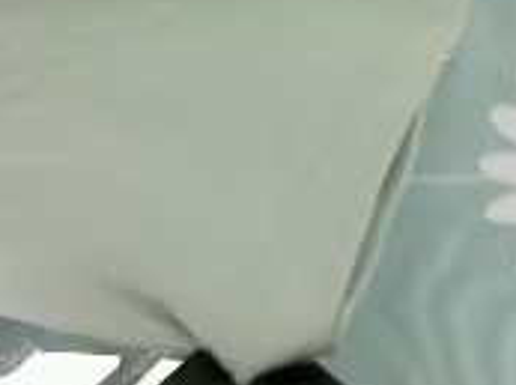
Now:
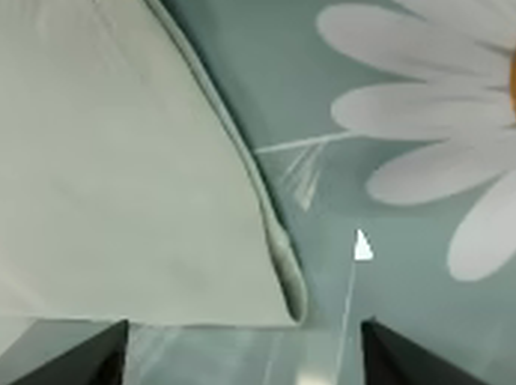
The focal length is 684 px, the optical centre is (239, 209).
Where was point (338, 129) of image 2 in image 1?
[477, 173]
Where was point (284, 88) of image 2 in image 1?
[452, 144]
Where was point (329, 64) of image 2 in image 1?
[486, 136]
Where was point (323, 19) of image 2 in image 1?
[492, 111]
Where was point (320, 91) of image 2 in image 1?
[475, 149]
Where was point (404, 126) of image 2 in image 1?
out of view
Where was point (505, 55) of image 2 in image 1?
out of view
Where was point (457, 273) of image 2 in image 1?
out of view
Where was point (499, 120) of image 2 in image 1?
out of view
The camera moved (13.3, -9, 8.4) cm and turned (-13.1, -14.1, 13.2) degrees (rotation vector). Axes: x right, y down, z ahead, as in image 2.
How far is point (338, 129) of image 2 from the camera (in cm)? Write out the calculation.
Match in image 1: (477, 173)
Lens distortion: small
Without the rotation = (477, 173) rotated by (13.1, 14.1, -13.2) degrees = (668, -90)
Parallax in x = 668 - 338 = 330 px
Pixels from centre = 668 - 239 = 429 px
Depth = (focal length · move right - pixels from centre · move ahead) / parallax = (684 · 13.3 - 429 · 8.4) / 330 = (9097.2 - 3603.6) / 330 = 5493.6 / 330 = 16.6 cm
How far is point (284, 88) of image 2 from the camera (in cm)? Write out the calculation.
Match in image 1: (452, 144)
Lens distortion: small
Without the rotation = (452, 144) rotated by (13.1, 14.1, -13.2) degrees = (631, -117)
Parallax in x = 631 - 284 = 347 px
Pixels from centre = 631 - 239 = 392 px
Depth = (focal length · move right - pixels from centre · move ahead) / parallax = (684 · 13.3 - 392 · 8.4) / 347 = (9097.2 - 3292.8) / 347 = 5804.4 / 347 = 16.7 cm
